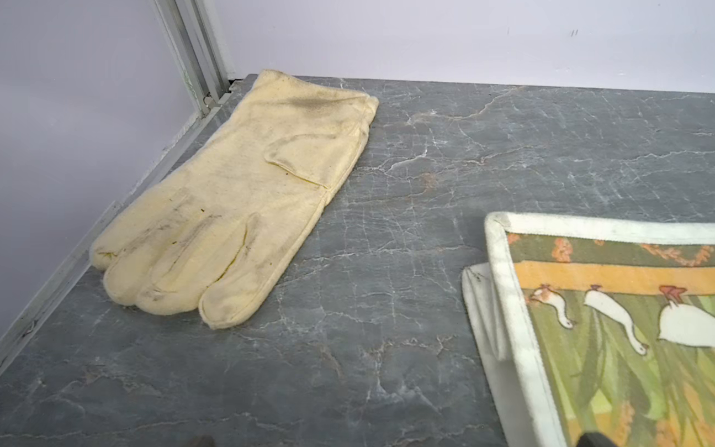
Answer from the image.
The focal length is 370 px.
1. how far away is pixel (x=79, y=381) from the camera in this shot
Round it. Don't use digits.
Twenty-one centimetres.
2. Compute the depth of pixel (x=20, y=402) in camera coordinates. Round it. Don't use digits.
Twenty centimetres.
3. How far off is pixel (x=10, y=148) from whoever took this picture? Round it. Don't use digits.
Twenty-eight centimetres.
4. How far into the scene is pixel (x=658, y=328), counting from the camera? Round it. Don't use digits.
Nineteen centimetres.
